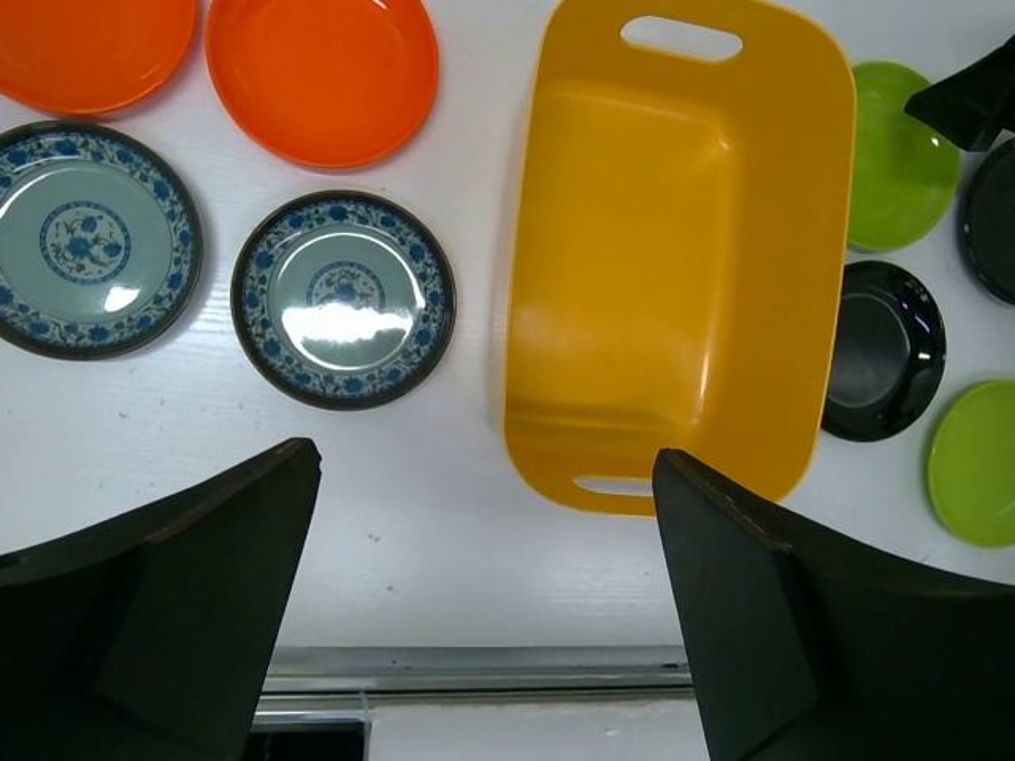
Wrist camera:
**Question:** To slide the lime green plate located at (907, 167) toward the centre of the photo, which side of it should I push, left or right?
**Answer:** right

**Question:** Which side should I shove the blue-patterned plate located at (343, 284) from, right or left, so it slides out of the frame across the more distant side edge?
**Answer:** left

